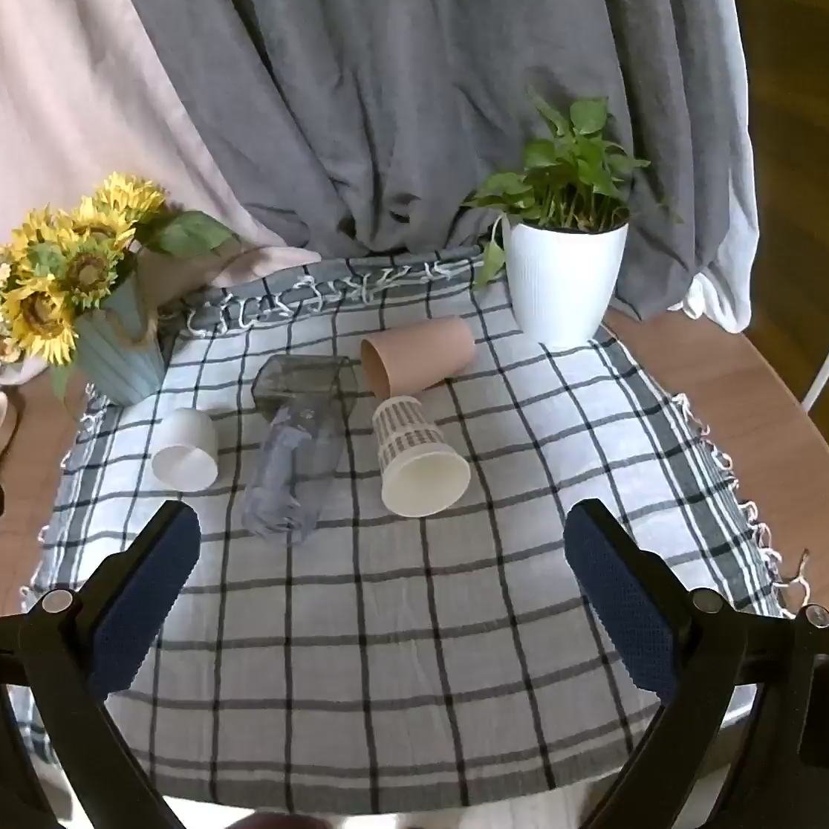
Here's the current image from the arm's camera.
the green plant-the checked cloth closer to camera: the checked cloth
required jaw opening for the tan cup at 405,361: 0.064 m
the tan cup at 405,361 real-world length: 0.121 m
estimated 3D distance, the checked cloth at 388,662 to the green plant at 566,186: 0.471 m
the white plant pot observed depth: 0.431 m
